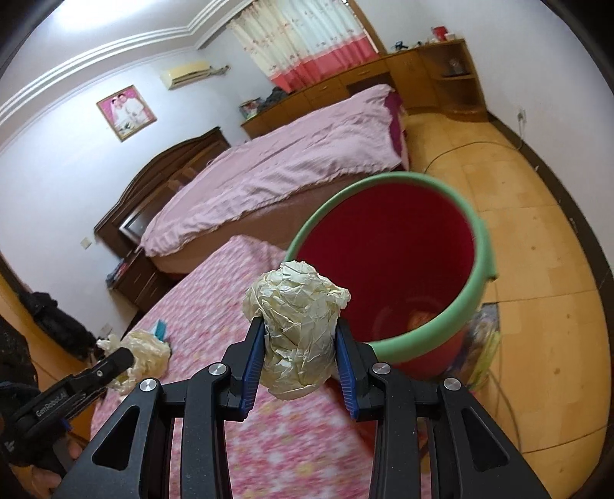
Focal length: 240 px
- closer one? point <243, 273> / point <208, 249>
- Point <243, 273>
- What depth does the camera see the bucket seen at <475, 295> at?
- 5.9 inches
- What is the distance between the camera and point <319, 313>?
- 4.0 inches
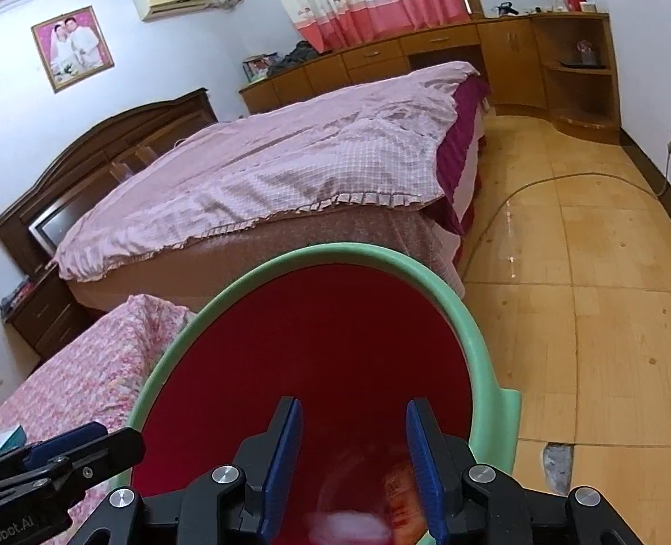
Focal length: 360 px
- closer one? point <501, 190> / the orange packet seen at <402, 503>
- The orange packet seen at <402, 503>
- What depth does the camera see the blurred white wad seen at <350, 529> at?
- 11.4 inches
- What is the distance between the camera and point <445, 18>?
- 91.8 inches
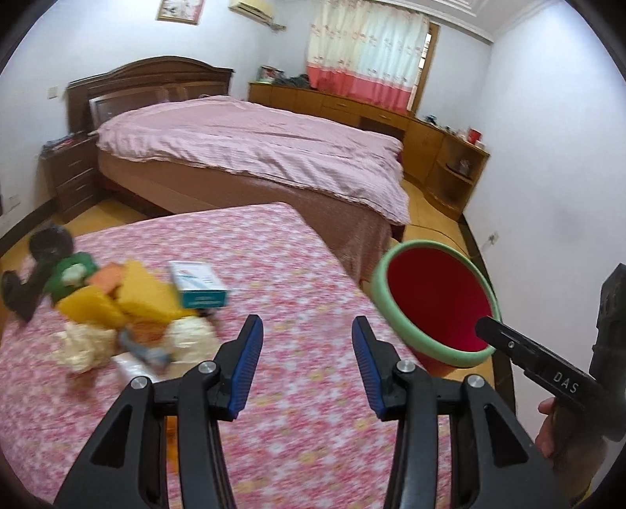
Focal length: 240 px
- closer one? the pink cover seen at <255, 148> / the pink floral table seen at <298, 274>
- The pink floral table
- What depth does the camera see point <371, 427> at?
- 7.1 inches
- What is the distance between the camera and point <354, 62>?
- 97.1 inches
